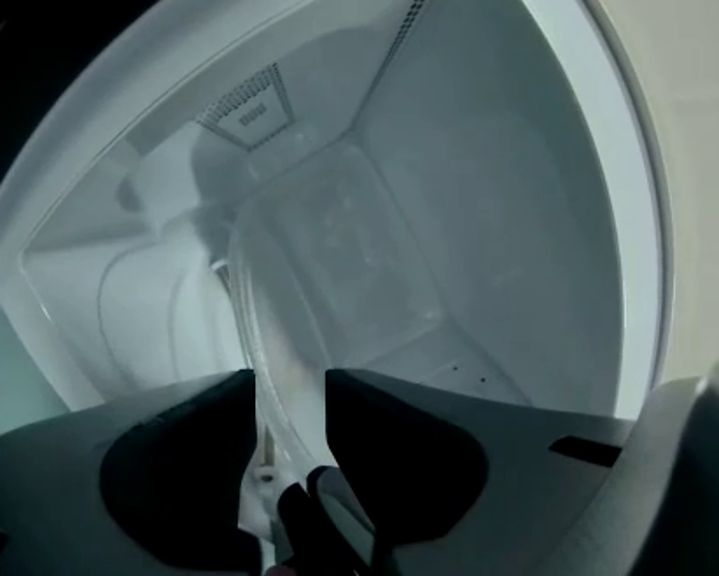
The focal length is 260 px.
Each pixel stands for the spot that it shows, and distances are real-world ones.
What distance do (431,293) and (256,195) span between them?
0.255 m

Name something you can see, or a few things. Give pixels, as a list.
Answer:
- clear glass turntable plate (333, 252)

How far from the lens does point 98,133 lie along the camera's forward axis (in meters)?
0.037

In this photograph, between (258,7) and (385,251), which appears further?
(385,251)

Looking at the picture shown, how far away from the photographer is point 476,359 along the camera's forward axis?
0.309 m

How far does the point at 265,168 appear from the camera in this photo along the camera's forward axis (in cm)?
24.8

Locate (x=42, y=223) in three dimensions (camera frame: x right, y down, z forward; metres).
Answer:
(-0.100, -0.017, 0.045)

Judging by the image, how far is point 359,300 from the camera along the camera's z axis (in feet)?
1.142

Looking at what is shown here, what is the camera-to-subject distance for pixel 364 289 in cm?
34.4

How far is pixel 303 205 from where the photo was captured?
0.295 m

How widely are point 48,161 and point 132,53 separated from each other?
3.9 cm

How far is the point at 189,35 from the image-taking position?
0.032 m

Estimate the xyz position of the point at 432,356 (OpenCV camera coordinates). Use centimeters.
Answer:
(9.4, 8.7, 34.7)

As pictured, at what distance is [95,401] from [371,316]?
1.019 feet

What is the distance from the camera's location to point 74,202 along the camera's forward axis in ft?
0.166

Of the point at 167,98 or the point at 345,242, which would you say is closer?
the point at 167,98

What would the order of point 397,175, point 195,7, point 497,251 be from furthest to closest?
point 397,175
point 497,251
point 195,7

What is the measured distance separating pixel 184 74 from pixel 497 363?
13.44 inches
